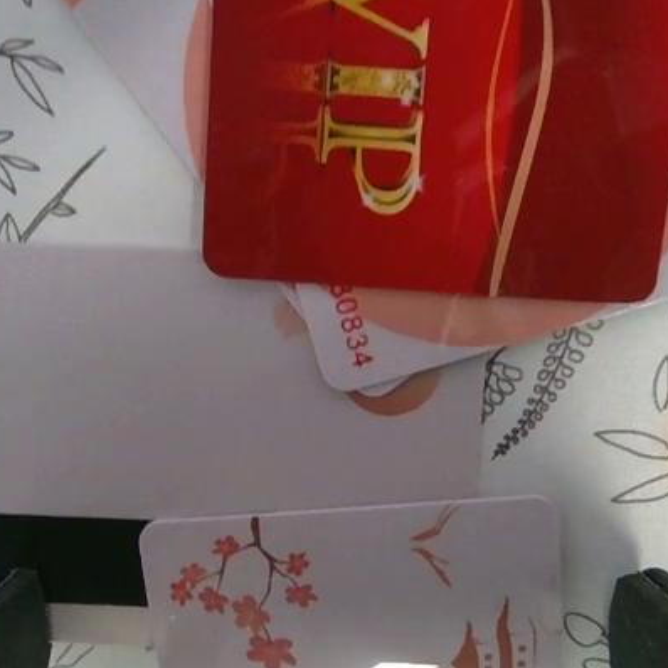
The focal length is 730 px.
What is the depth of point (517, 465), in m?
0.093
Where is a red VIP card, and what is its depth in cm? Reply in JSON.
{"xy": [450, 76], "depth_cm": 8.3}
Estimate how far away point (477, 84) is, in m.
0.083
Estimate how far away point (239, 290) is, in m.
0.090
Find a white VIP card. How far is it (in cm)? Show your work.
Location: (357, 625)
Edges: (155, 636), (560, 622)
Size in the image = √((560 - 155)² + (636 - 622)²) = 405 px
Actual size ≈ 5.4 cm
Depth = focal length × actual size / size in the image = 730 × 5.4 / 405 = 9.7 cm
